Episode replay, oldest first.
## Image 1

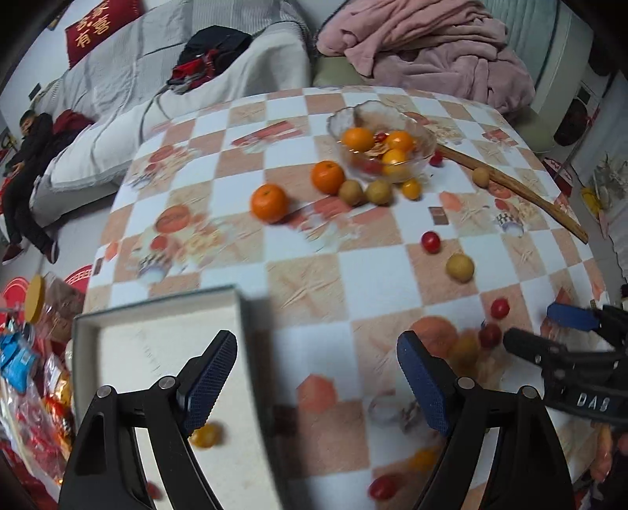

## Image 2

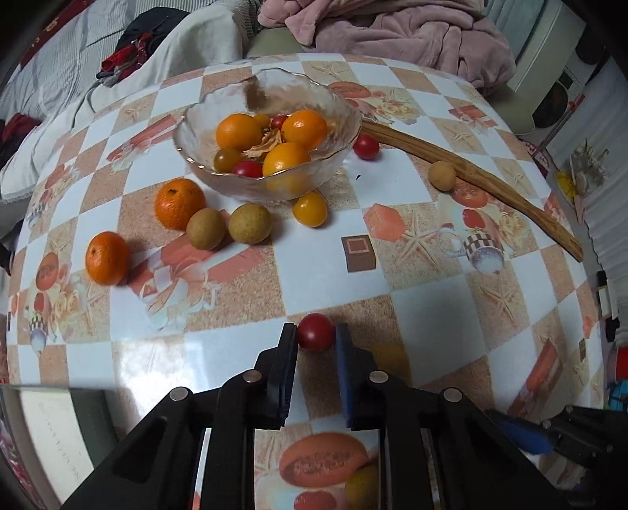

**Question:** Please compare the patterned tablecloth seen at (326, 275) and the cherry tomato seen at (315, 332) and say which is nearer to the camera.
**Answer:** cherry tomato

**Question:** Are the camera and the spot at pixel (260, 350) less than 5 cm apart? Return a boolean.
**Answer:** false

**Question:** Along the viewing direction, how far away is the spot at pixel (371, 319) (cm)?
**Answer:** 14.1

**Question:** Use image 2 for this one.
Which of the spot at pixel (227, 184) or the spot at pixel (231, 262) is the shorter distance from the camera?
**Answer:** spot at pixel (227, 184)

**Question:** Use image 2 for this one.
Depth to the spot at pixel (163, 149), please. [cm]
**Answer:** 17.9

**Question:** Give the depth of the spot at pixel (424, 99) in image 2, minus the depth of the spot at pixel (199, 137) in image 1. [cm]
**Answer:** -8.2

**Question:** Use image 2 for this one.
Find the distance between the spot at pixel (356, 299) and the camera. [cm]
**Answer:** 14.5

